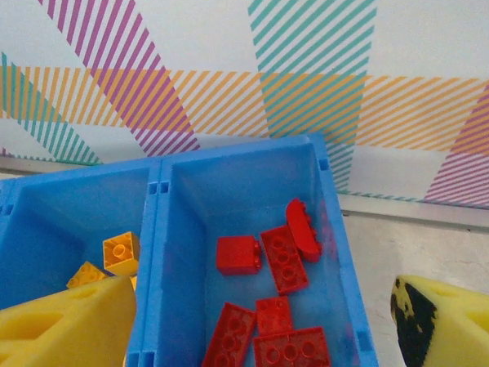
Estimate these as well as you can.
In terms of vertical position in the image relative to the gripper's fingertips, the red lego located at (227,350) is further down.
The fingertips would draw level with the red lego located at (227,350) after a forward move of 11.7 centimeters.
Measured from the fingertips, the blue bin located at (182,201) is 22.8 centimeters away.
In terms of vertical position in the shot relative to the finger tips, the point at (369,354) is further down.
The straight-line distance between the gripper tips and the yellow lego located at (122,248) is 28.9 centimeters.
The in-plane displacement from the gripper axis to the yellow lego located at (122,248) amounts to 14.5 centimeters left and 15.0 centimeters down.
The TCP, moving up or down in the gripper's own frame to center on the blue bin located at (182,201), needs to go 8.9 centimeters down.
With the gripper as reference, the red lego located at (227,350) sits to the left.
